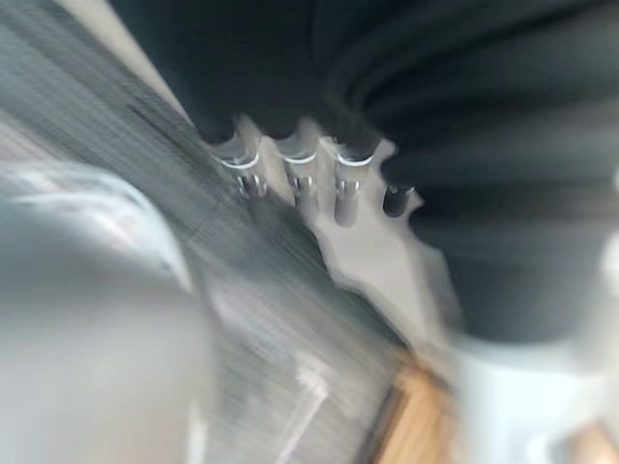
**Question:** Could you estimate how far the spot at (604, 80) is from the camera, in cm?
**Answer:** Around 4.0 cm

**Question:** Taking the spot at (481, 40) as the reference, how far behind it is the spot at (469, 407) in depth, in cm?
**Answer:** Around 3.5 cm

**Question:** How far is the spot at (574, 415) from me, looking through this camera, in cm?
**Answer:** Around 6.6 cm

